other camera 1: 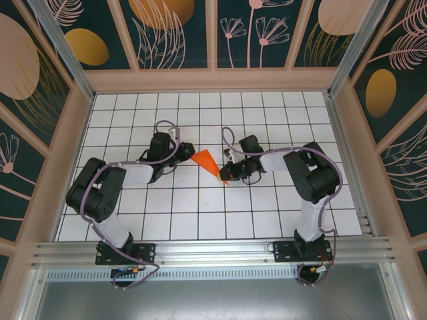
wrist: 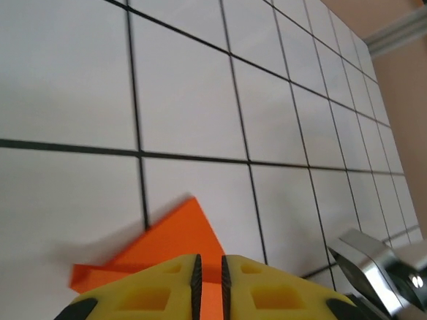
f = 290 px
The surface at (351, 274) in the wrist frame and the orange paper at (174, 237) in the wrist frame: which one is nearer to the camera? the orange paper at (174, 237) in the wrist frame
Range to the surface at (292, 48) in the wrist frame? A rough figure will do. roughly 0.36 m
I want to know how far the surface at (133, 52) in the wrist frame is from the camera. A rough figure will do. roughly 0.18 m
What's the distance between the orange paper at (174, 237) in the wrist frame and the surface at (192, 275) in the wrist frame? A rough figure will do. roughly 0.09 m
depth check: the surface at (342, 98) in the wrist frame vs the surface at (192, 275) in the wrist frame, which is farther the surface at (342, 98) in the wrist frame
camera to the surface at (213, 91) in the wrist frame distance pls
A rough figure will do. roughly 0.23 m
